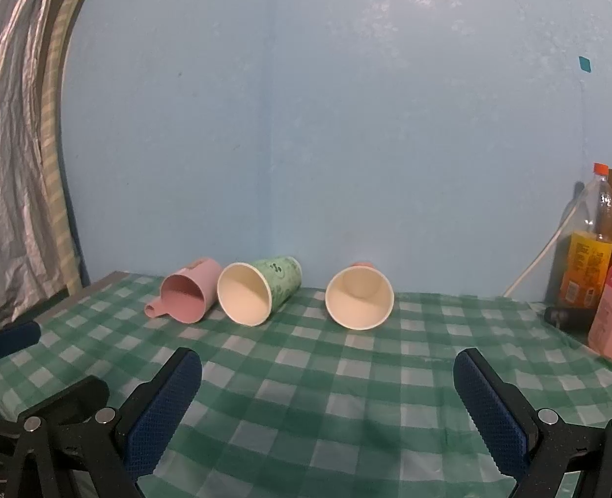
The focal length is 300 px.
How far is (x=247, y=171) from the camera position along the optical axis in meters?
0.481

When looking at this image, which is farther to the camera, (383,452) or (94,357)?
(94,357)

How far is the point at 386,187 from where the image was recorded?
0.446 m

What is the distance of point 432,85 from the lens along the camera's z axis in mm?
386

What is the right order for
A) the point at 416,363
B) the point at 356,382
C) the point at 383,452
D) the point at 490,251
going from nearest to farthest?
the point at 383,452, the point at 356,382, the point at 416,363, the point at 490,251

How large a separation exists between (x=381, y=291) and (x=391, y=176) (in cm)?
17.6

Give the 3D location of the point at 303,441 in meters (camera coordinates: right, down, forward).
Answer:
(-0.005, 0.156, 0.213)

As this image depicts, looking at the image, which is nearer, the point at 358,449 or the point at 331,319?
the point at 358,449

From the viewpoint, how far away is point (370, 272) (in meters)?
0.379

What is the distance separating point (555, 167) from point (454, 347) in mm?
357

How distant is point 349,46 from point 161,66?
0.348 m

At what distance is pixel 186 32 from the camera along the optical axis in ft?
1.404

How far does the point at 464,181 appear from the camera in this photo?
0.417 meters

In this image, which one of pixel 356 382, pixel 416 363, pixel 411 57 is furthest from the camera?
pixel 411 57

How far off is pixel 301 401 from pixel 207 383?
10.0 centimetres

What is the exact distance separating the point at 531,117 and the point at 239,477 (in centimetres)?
59.8

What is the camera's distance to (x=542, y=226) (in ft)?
1.324

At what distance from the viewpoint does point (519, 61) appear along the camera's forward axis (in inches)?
13.19

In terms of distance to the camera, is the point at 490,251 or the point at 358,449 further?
the point at 490,251

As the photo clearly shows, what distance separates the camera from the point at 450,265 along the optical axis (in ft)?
1.504

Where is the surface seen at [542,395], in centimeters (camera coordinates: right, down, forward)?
(25.0, 15.4, 22.1)

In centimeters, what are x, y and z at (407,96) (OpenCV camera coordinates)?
(14.8, -23.4, 40.0)

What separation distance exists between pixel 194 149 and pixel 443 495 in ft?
1.866
